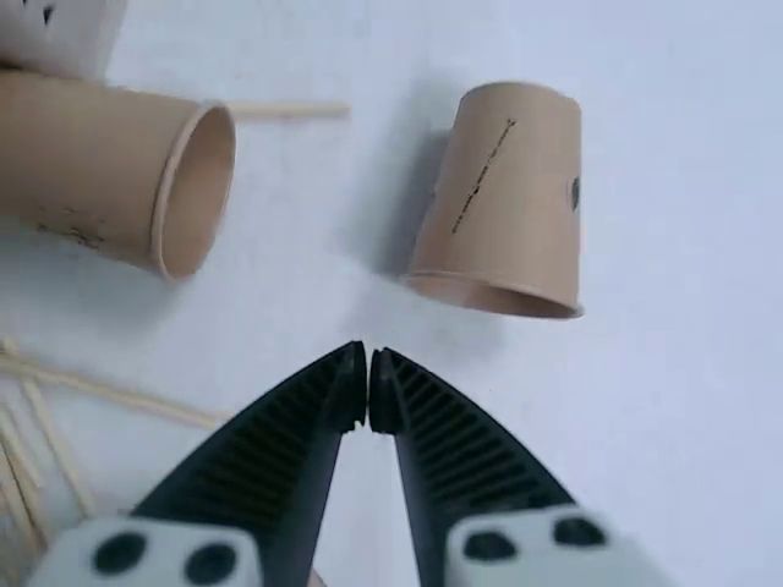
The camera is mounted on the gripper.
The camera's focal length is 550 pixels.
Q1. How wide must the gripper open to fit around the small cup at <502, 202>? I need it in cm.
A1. 5.7 centimetres or so.

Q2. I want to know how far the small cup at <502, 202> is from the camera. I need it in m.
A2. Somewhere near 0.201 metres.

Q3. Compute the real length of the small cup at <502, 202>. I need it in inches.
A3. Estimated 3.7 inches.

